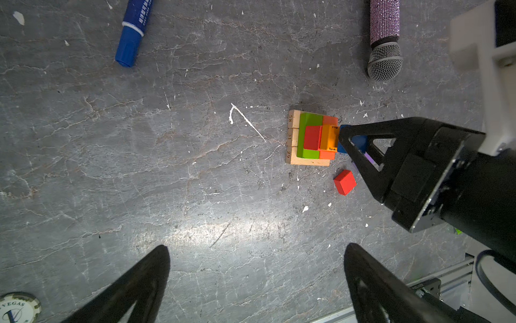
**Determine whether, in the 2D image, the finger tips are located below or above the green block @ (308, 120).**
Below.

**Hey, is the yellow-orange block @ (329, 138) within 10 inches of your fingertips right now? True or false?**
True.

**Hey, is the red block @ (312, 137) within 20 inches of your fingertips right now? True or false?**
True.

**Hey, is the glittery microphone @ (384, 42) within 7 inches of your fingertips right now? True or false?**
False.

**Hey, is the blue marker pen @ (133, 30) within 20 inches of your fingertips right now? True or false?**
True.

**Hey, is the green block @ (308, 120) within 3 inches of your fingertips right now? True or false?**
False.

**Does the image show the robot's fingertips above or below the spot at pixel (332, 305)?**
Above.

